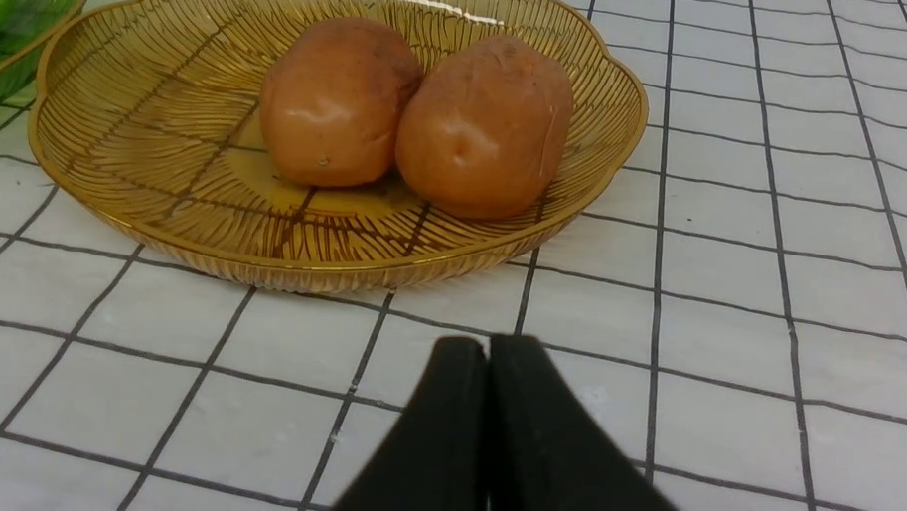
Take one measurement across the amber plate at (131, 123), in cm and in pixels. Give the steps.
Real size: about 24.4 cm
Edges: (29, 138), (648, 110)
Size in pixels = sqrt((648 - 29)^2 + (138 - 110)^2) = 620 px
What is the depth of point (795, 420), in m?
0.30
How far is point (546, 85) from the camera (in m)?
0.35
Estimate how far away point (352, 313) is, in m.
0.33
